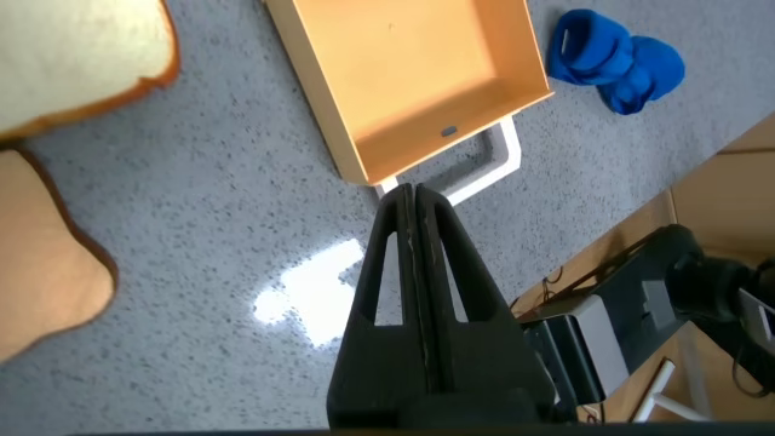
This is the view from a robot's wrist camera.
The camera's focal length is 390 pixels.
Query: Check whether the width of the blue cloth at pixel [633, 67] is under 20cm. Return a boolean.
Result: true
Query: Estimate the true distance between the blue cloth at pixel [633, 67] and the white handle at pixel [504, 139].
Result: 18.6cm
